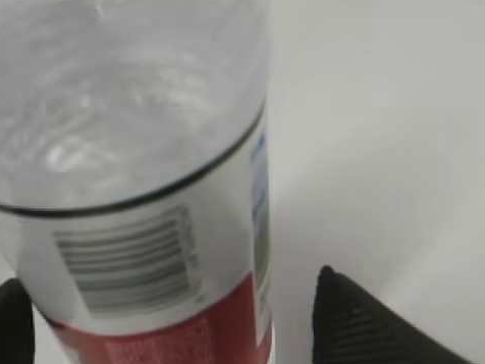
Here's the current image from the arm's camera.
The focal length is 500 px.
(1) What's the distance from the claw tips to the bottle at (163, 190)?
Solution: Estimated at 2.0in.
